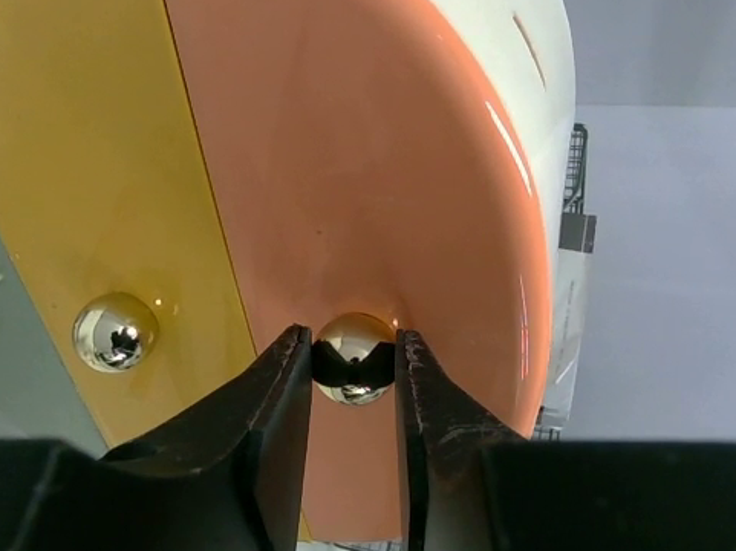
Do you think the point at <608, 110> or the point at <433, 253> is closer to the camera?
point at <433, 253>
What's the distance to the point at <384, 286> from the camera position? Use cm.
14.4
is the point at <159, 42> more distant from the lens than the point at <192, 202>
No
